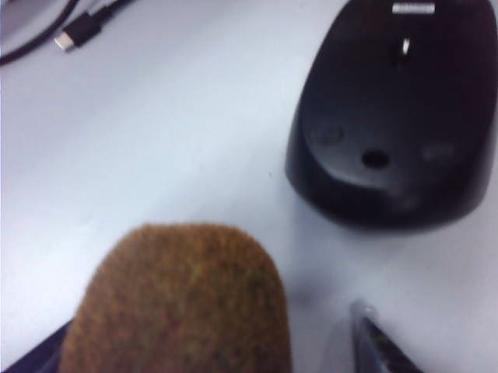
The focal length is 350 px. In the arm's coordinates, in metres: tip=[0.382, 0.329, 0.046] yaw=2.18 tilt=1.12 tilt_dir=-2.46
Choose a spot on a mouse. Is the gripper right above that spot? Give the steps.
Mouse: at (391, 145)
Going straight down, the gripper lands at: (233, 334)
Error right in the image ≈ 0.047 m
Error up in the image ≈ 0.036 m
Image right, in the arm's axes = (cos(yaw), sin(yaw)) = (cos(2.18), sin(2.18)) = (-0.572, 0.820)
Image up, in the arm's axes = (-sin(yaw), cos(yaw)) = (-0.820, -0.572)
Move = error right × image right + error up × image up = 0.047 × (-0.572, 0.820) + 0.036 × (-0.820, -0.572) = (-0.056, 0.018) m
Target = tip + move = (0.382, 0.329) + (-0.056, 0.018) = (0.326, 0.347) m
Distance to move = √((-0.056)² + 0.018²) = 0.059 m
Lined up (within 0.02 m)? 0.059 ≥ 0.02, so no
